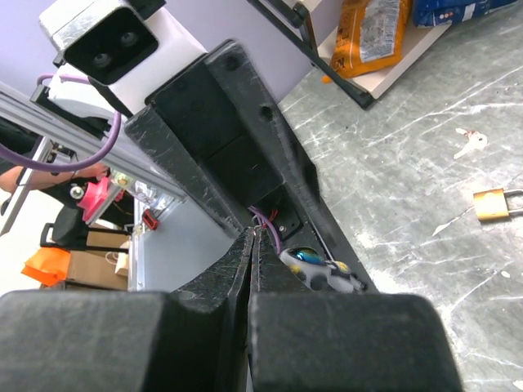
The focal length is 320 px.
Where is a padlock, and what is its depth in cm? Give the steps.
Pixel: (491, 204)
Edge pixels: (497, 188), (502, 218)
Span in the image = √((502 - 497)² + (218 - 188)²) = 30 px
True span ≈ 3.7 cm
Depth = focal length × true span / span in the image = 320 × 3.7 / 30 = 39.5 cm
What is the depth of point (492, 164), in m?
0.408
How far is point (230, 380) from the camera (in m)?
0.072
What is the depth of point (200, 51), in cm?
18.3
